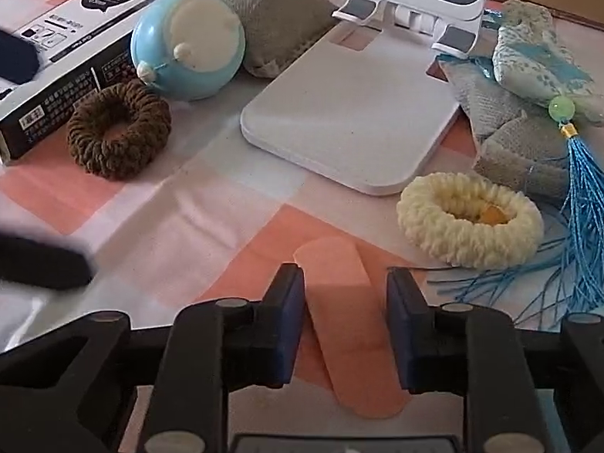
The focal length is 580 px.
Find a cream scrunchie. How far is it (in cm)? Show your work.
Position in the image: (440, 208)
Edge pixels: (402, 193), (535, 251)
Apparent size = sqrt((535 - 402)**2 + (251 - 193)**2) = 145 px
True size ~ 4.6 cm
Distance from the camera = focal length * true size / apparent size = 580 * 4.6 / 145 = 18.4 cm
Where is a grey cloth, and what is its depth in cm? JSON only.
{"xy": [281, 13], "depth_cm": 25.5}
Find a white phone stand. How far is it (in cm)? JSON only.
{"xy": [359, 110], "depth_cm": 22.9}
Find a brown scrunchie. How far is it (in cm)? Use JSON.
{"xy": [119, 156], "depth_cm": 20.0}
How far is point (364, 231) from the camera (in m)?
0.189
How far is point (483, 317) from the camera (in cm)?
9.5
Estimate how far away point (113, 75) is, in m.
0.245
